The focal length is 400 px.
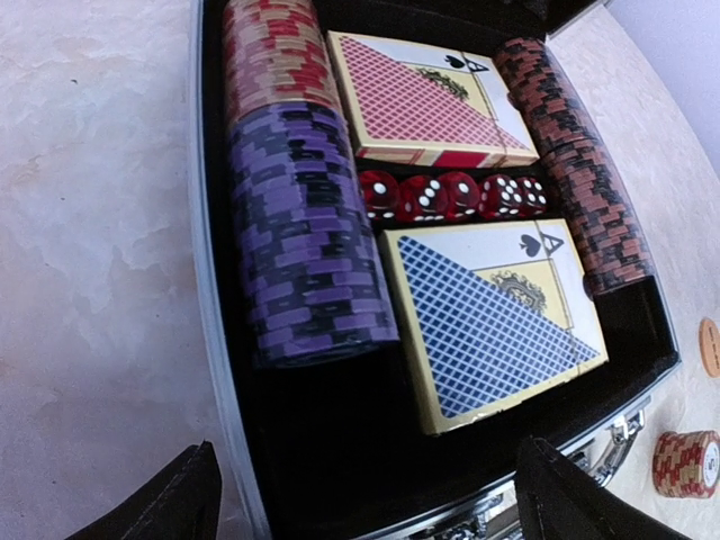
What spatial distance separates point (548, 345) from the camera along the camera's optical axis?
0.432ft

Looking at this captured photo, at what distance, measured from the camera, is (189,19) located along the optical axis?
15.8 cm

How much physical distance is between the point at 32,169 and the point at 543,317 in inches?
7.94

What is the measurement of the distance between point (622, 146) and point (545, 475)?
0.964 feet

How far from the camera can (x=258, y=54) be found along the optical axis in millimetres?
111

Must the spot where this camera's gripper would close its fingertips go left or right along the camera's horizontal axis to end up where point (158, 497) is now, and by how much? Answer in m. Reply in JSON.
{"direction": "left", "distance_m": 0.043}

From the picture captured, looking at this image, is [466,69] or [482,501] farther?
[466,69]

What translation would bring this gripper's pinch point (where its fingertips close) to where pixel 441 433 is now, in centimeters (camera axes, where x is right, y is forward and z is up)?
(2.3, 1.6, 0.2)

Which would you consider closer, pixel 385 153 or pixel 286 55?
pixel 286 55

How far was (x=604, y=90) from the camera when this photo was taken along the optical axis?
0.964ft

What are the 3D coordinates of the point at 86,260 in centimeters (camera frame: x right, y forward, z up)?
(-9.2, 11.1, 0.3)

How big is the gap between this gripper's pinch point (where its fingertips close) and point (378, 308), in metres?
0.042

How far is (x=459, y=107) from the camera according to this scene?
0.517 feet

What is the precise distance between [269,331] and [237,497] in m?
0.060

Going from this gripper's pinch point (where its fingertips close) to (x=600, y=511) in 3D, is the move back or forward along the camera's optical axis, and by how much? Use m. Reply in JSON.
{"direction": "back", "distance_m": 0.039}

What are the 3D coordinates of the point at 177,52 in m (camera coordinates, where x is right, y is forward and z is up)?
(-0.084, 0.150, 0.100)

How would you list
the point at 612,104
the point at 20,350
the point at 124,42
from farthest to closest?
the point at 612,104 → the point at 124,42 → the point at 20,350

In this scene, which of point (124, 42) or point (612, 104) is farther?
point (612, 104)

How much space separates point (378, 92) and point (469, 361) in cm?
10.4

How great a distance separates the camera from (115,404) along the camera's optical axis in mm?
101

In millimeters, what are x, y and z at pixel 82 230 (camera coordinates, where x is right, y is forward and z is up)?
(-96, 113, 14)

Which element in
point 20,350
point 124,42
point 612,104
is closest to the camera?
point 20,350

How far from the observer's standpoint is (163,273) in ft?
0.393

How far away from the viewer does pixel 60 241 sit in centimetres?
10.9

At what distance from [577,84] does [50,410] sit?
384 mm

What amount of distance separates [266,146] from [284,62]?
33 mm

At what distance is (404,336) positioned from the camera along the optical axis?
117mm
